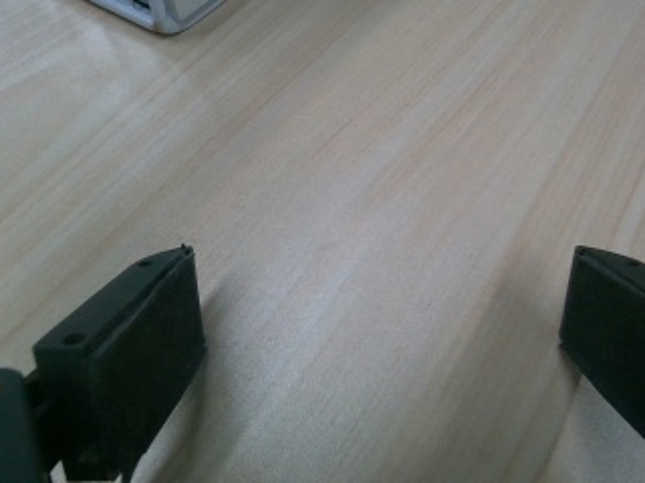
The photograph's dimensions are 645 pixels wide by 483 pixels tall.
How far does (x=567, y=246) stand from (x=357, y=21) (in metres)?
0.11

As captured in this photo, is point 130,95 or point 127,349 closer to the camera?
point 127,349

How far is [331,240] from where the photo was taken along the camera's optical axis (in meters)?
0.12

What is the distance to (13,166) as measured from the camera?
13.2 cm

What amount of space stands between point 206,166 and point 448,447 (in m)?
0.10

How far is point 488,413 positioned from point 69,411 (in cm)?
8.3

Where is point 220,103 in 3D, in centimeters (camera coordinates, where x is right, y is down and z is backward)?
(-3.3, -4.5, -14.3)

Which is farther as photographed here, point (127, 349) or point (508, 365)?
point (508, 365)

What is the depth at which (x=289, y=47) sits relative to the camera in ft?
0.51

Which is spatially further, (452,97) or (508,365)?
(452,97)

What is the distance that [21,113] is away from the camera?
0.469 ft

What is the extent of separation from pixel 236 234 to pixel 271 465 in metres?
0.06

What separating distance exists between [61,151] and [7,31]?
68 mm

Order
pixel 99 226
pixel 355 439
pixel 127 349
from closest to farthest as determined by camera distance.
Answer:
1. pixel 127 349
2. pixel 355 439
3. pixel 99 226

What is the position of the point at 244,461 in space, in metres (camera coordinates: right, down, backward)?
(-0.017, 0.047, -0.094)

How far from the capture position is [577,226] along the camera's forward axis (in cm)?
11.8

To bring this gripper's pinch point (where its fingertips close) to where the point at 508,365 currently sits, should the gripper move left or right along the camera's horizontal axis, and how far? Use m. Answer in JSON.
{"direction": "right", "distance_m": 0.030}

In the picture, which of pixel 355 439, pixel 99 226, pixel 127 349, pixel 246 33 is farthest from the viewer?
pixel 246 33

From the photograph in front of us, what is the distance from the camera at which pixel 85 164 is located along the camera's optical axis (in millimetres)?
132

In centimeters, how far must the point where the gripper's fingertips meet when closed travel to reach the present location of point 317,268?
1.5

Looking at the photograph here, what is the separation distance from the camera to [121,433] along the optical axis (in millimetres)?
62

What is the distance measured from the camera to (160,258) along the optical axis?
0.08 meters

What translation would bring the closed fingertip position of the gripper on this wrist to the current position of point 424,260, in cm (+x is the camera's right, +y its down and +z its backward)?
(1.3, -0.2, -0.2)

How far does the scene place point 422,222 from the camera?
12.0cm

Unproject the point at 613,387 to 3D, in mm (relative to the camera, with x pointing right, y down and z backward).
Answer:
(50, 25, -73)

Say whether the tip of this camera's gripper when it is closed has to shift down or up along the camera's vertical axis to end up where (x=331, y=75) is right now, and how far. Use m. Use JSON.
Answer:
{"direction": "up", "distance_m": 0.064}

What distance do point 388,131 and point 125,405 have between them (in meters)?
0.10
